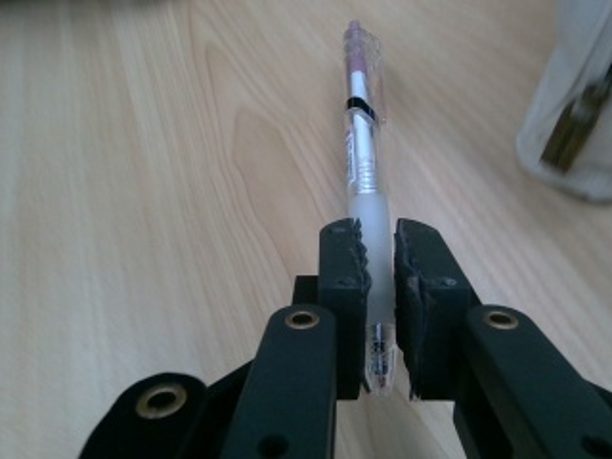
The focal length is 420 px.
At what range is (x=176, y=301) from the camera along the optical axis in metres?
0.14

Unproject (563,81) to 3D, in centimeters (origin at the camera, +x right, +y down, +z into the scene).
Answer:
(7.2, -4.2, 11.0)

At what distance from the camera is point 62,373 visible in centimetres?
13.7

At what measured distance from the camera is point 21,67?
24.7 centimetres

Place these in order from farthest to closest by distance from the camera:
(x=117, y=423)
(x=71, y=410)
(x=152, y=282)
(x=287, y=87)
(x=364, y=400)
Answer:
1. (x=287, y=87)
2. (x=152, y=282)
3. (x=71, y=410)
4. (x=364, y=400)
5. (x=117, y=423)

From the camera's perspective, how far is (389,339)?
9.2cm

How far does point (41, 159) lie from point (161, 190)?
2.70 inches

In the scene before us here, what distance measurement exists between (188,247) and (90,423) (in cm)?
6.1

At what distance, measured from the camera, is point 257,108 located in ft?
0.63

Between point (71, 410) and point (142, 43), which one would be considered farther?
point (142, 43)

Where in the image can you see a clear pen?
(364, 163)

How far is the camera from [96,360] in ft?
0.45

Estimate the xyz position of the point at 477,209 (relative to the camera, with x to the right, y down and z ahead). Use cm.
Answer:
(6.0, -0.7, 14.1)

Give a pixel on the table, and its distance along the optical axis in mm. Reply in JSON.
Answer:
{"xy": [129, 192], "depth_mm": 176}

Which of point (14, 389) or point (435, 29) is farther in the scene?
point (435, 29)

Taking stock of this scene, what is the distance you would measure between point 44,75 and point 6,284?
0.13m

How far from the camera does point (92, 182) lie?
7.23 inches

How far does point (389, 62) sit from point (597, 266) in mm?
127

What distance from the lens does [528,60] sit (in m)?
0.18
